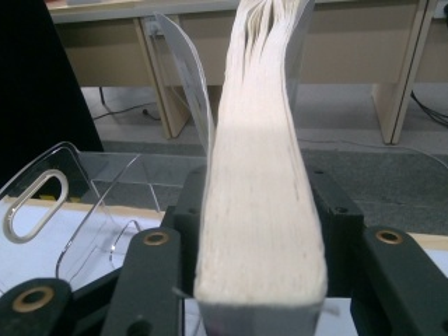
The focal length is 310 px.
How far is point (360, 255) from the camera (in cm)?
7.1
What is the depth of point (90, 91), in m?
2.49
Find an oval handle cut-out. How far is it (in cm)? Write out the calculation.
Pixel: (52, 172)
Opposite edges: (7, 238), (63, 173)
Size in pixels = sqrt((63 - 7)^2 + (238 - 173)^2) = 86 px
Real size: about 7.8 cm
Distance from the camera = focal length * real size / size in pixels = 310 * 7.8 / 86 = 28.1 cm
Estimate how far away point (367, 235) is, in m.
0.07
